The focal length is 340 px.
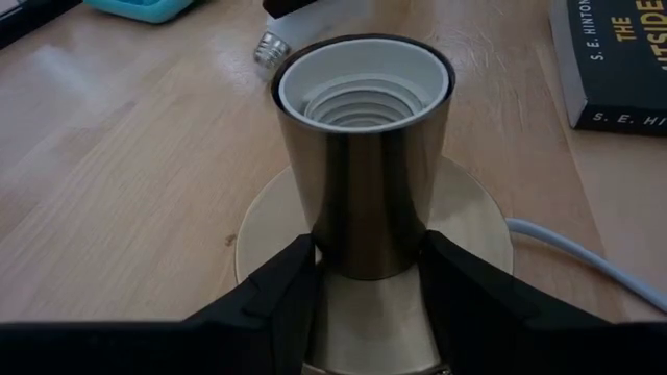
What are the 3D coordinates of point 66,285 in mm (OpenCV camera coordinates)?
(-111, 40, 137)

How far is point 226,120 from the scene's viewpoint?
0.205 metres

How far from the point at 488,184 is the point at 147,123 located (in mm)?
201

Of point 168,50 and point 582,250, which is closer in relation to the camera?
point 582,250

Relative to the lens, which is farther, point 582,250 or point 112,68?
point 112,68

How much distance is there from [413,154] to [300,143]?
24 mm

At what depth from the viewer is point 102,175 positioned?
7.16 inches

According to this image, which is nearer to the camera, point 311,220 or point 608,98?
point 311,220

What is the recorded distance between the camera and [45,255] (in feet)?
0.487

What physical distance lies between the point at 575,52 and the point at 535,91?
2.9 cm

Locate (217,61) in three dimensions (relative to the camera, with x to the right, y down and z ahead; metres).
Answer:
(-0.091, -0.097, 0.258)

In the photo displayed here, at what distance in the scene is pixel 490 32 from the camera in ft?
0.811

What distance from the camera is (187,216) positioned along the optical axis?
157 millimetres

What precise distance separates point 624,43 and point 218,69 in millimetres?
258

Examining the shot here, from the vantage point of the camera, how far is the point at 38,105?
0.239 meters

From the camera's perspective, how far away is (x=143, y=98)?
0.232 metres

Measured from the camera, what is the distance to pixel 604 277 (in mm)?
121

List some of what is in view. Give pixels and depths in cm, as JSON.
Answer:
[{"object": "socket", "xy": [364, 156], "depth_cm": 6.9}]
